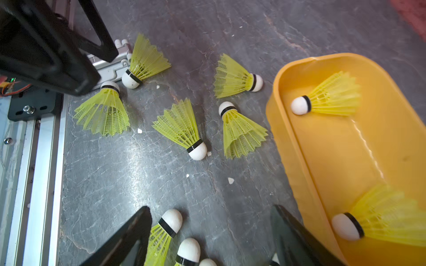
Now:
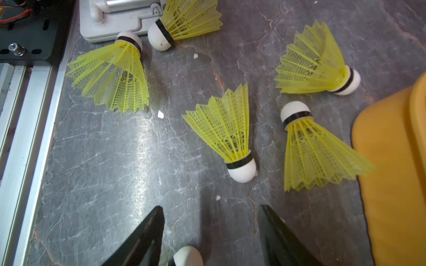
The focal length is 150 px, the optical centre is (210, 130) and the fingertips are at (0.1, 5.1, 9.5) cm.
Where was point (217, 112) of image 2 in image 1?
[170, 117]
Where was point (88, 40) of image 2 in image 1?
[80, 92]
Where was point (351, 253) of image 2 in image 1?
[278, 188]
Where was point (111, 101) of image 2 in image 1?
[103, 129]
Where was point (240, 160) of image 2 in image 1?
[193, 145]
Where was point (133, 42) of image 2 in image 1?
[113, 87]
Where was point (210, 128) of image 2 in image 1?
[169, 128]
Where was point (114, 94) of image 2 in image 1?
[104, 124]
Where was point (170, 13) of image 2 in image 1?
[135, 63]
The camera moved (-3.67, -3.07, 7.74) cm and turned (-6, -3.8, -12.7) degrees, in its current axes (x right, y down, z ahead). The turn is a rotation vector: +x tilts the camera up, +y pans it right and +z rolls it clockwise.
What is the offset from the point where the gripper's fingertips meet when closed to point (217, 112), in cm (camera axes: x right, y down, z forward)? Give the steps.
In image 1: (170, 117)
Lens distortion: small
Corrected for the turn = (170, 117) rotated by (6, 3.8, 12.7) degrees = (185, 94)
Shift in x = 185 - 217 = -32 px
Pixels from centre = 185 - 210 = -25 px
Depth = (focal length * move right - pixels from centre * move ahead) / shift = (150 * (-3.67) - (-25) * 7.74) / (-32) = (-550.5 - (-193.5)) / (-32) = -357 / (-32) = 11.2 cm
Right of the camera = (x - centre x) * depth / focal length = (217 - 210) * 11.2 / 150 = 0.5 cm
Down from the camera = (y - centre y) * depth / focal length = (112 - 130) * 11.2 / 150 = -1.3 cm
From the fingertips = (right, down, depth) - fingertips = (0.5, -1.3, 11.2) - (0.1, 5.1, 9.5) = (0.4, -6.4, 1.7) cm
Between the fingers? no
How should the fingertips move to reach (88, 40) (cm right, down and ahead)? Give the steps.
In image 1: (80, 92)
Lens distortion: small
Corrected for the turn = (80, 92) rotated by (6, 3.8, 12.7) degrees = (104, 51)
Shift in x = 104 - 88 = 16 px
Pixels from centre = 104 - 210 = -106 px
Depth = (focal length * move right - pixels from centre * move ahead) / shift = (150 * (-3.67) - (-106) * 7.74) / 16 = (-550.5 - (-820.44)) / 16 = 269.94 / 16 = 16.9 cm
Right of the camera ≈ -13.8 cm
Down from the camera ≈ -9.5 cm
From the fingertips = (right, down, depth) - fingertips = (-13.8, -9.5, 16.9) - (0.1, 5.1, 9.5) = (-13.9, -14.6, 7.4) cm
Between the fingers? no
